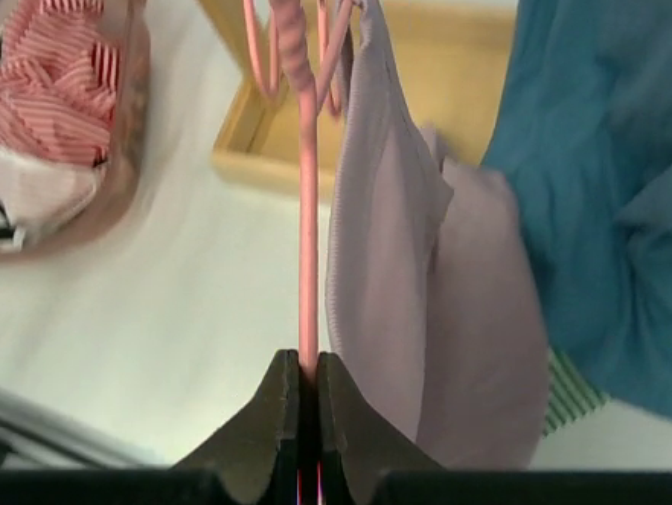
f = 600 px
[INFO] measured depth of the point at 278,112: 0.697 m
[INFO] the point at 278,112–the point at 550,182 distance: 0.320 m
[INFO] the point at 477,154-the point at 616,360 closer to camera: the point at 616,360
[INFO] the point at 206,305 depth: 0.631 m
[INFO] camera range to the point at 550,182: 0.533 m
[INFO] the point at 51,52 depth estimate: 0.668 m
